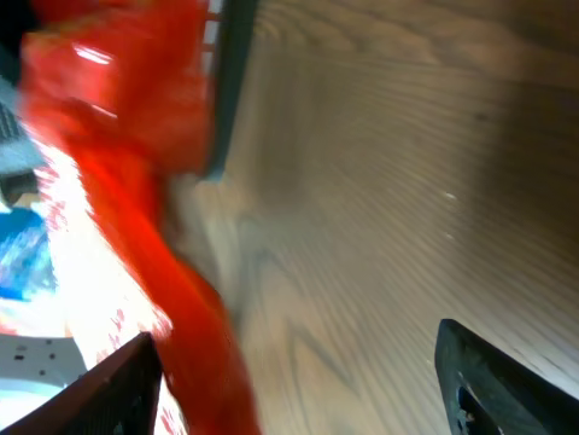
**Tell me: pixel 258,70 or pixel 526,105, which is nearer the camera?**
pixel 526,105

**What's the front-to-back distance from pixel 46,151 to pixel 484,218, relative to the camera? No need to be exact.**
6 centimeters

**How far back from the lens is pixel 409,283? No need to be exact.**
19 centimeters

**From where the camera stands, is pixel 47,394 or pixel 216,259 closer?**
pixel 47,394

